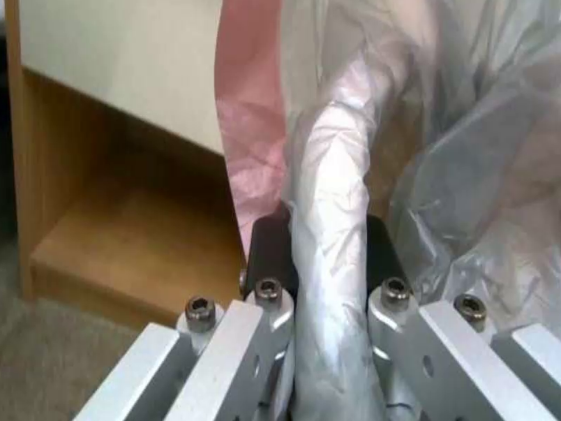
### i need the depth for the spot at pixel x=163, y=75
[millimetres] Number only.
343

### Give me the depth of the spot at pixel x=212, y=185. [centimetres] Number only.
71.0

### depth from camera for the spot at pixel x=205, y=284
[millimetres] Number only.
542

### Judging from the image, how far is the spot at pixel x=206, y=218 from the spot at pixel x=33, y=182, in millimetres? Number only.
278

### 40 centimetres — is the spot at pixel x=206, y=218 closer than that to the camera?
Nope

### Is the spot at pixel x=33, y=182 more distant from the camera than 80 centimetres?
Nope

